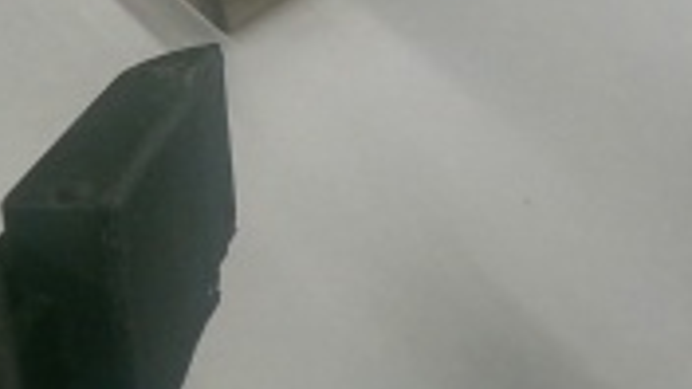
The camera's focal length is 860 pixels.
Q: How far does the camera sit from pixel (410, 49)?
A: 7.1 in
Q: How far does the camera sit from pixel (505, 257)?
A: 6.0 in
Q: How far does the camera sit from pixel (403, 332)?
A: 5.8 in
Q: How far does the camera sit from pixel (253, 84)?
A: 7.0 in
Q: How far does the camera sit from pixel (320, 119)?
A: 6.7 in
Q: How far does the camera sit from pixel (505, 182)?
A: 6.3 in
